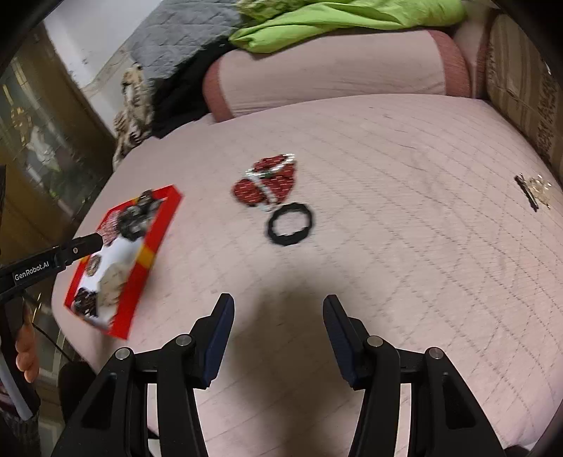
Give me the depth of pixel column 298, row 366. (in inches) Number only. 6.0
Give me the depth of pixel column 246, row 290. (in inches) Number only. 8.4
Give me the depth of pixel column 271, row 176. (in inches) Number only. 11.1
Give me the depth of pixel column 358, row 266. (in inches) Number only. 7.4
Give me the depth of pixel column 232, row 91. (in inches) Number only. 19.9
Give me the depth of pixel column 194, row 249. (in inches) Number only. 10.7
